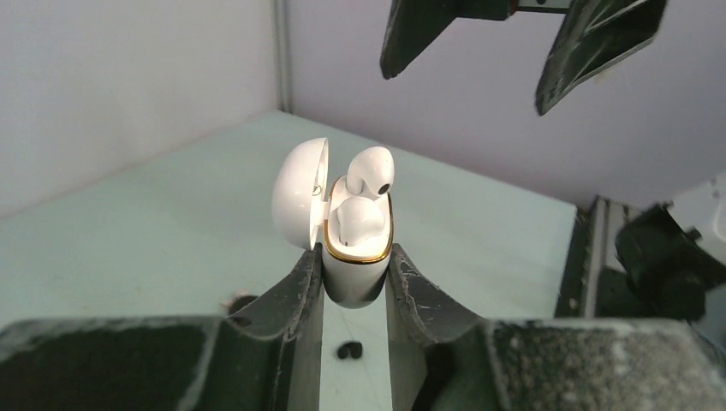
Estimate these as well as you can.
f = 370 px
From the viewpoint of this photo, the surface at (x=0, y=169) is 501 mm away.
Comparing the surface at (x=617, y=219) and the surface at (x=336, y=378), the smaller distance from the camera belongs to the surface at (x=336, y=378).
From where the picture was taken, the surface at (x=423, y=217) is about 588 mm away.
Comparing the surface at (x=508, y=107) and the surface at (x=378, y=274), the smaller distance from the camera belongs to the surface at (x=378, y=274).
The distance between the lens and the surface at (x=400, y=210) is 601 mm.
